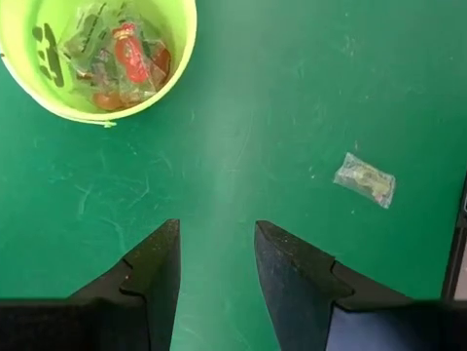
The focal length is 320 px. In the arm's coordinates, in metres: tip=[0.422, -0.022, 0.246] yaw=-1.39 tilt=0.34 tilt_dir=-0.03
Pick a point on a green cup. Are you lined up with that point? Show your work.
Green cup: pixel (92, 54)
Where the gripper would land: (184, 192)
Gap right in the picture: about -0.090 m
Gap up in the picture: about 0.136 m
Picture right, in the arm's axes = (cos(yaw), sin(yaw)) = (cos(-1.39), sin(-1.39)) = (0.180, -0.984)
Picture up, in the arm's axes = (-sin(yaw), cos(yaw)) = (0.984, 0.180)
Move = gap right * picture right + gap up * picture up = -0.090 * (0.180, -0.984) + 0.136 * (0.984, 0.180) = (0.118, 0.113) m
Goal = tip + move = (0.422, -0.022) + (0.118, 0.113) = (0.540, 0.091) m
Length of the move = sqrt(0.118^2 + 0.113^2) = 0.163 m
Lined up (within 0.02 m)? 0.163 >= 0.02, so no
